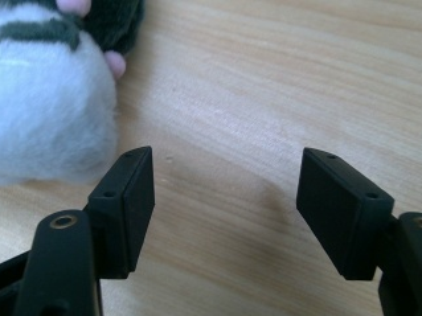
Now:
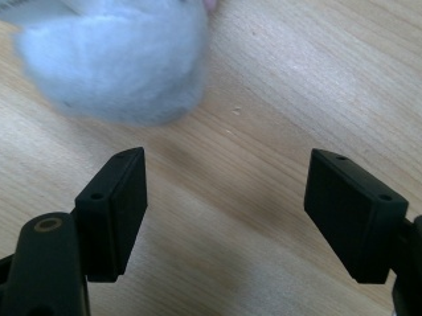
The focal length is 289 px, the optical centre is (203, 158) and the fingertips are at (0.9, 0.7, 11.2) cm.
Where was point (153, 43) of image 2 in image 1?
[41, 84]
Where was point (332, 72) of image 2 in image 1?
[253, 109]
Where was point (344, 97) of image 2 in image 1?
[271, 129]
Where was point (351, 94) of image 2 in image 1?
[276, 125]
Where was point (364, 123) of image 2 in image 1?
[296, 149]
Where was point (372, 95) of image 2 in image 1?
[296, 123]
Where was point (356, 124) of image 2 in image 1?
[289, 152]
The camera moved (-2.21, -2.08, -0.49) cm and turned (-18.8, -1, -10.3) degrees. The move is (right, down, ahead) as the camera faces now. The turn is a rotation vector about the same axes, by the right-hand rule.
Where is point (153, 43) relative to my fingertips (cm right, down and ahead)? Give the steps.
In image 1: (41, 84)
Lens distortion: small
Corrected for the turn = (41, 84) rotated by (18.8, 1, 10.3) degrees = (48, -64)
Disparity in y = -64 - 43 = -107 px
Pixels from centre = -64 - 158 = -222 px
Depth = (focal length · move down - pixels from centre · move ahead) / disparity = (289 · (-2.08) - (-222) · (-0.49)) / (-107) = (-601.12 - 108.78) / (-107) = -709.9 / (-107) = 6.6 cm
Right of the camera = (x - centre x) · depth / focal length = (153 - 203) · 6.6 / 289 = -1.1 cm
Down from the camera = (y - centre y) · depth / focal length = (43 - 158) · 6.6 / 289 = -2.6 cm
From the fingertips = (right, down, depth) - fingertips = (-1.1, -2.6, 6.6) - (0.9, 0.7, 11.2) = (-2.0, -3.3, -4.6) cm
Between the fingers? no
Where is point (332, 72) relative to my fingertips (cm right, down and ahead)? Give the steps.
In image 1: (253, 109)
Lens distortion: small
Corrected for the turn = (253, 109) rotated by (18.8, 1, 10.3) degrees = (282, 14)
Disparity in y = 14 - 72 = -58 px
Pixels from centre = 14 - 158 = -144 px
Depth = (focal length · move down - pixels from centre · move ahead) / disparity = (289 · (-2.08) - (-144) · (-0.49)) / (-58) = (-601.12 - 70.56) / (-58) = -671.68 / (-58) = 11.6 cm
Right of the camera = (x - centre x) · depth / focal length = (332 - 203) · 11.6 / 289 = 5.2 cm
Down from the camera = (y - centre y) · depth / focal length = (72 - 158) · 11.6 / 289 = -3.5 cm
From the fingertips = (right, down, depth) - fingertips = (5.2, -3.5, 11.6) - (0.9, 0.7, 11.2) = (4.3, -4.2, 0.4) cm
Between the fingers? no
